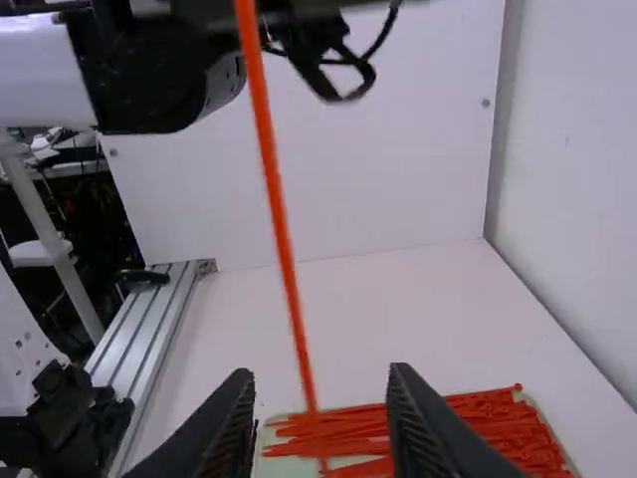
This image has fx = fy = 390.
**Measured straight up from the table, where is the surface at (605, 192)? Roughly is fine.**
23 centimeters

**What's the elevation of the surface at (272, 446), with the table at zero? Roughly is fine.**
0 centimeters

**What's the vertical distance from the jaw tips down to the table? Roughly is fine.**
40 centimeters

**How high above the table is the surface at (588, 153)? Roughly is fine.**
27 centimeters

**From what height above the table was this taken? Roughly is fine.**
48 centimeters

